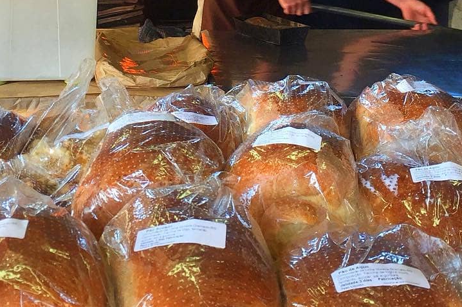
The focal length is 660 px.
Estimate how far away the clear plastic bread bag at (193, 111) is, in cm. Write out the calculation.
Endpoints: (155, 100), (234, 151)
Real size ≈ 19.9 cm
Size in pixels = √((234 - 155)² + (151 - 100)²) = 94 px
Distance from the camera = focal length · real size / size in pixels = 660 · 19.9 / 94 = 139.7 cm
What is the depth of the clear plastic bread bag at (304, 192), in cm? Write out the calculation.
Endpoints: (272, 121), (313, 234)
Real size ≈ 19.3 cm
Size in pixels = √((313 - 272)² + (234 - 121)²) = 120 px
Distance from the camera = focal length · real size / size in pixels = 660 · 19.3 / 120 = 106.2 cm
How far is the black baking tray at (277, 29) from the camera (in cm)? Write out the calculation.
Endpoints: (238, 22), (306, 37)
Real size ≈ 25.2 cm
Size in pixels = √((306 - 238)² + (37 - 22)²) = 70 px
Distance from the camera = focal length · real size / size in pixels = 660 · 25.2 / 70 = 237.6 cm
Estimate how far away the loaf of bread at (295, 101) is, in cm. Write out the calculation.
Endpoints: (236, 110), (348, 112)
Real size ≈ 24.9 cm
Size in pixels = √((348 - 236)² + (112 - 110)²) = 112 px
Distance from the camera = focal length · real size / size in pixels = 660 · 24.9 / 112 = 146.7 cm
